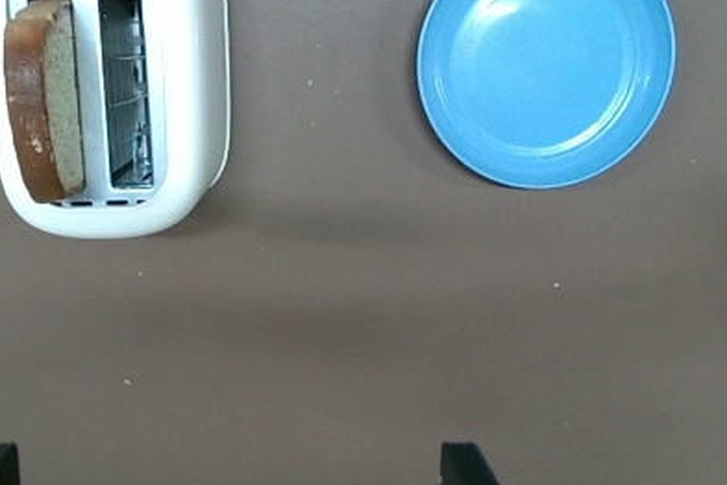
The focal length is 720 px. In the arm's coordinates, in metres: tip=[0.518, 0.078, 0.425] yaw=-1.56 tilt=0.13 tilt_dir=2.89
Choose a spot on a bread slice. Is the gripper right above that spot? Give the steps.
Bread slice: at (39, 36)
Where the gripper would land: (283, 149)
Gap right in the picture ≈ -0.113 m
Gap up in the picture ≈ 0.096 m
Picture right, in the arm's axes = (cos(yaw), sin(yaw)) = (cos(-1.56), sin(-1.56)) = (0.011, -1.000)
Picture up, in the arm's axes = (-sin(yaw), cos(yaw)) = (1.000, 0.011)
Move = gap right · picture right + gap up · picture up = -0.113 · (0.011, -1.000) + 0.096 · (1.000, 0.011) = (0.095, 0.114) m
New position = tip + move = (0.518, 0.078) + (0.095, 0.114) = (0.613, 0.192) m
Distance to move = √(0.095² + 0.114²) = 0.148 m
Lined up (within 0.02 m)? 0.148 ≥ 0.02, so no
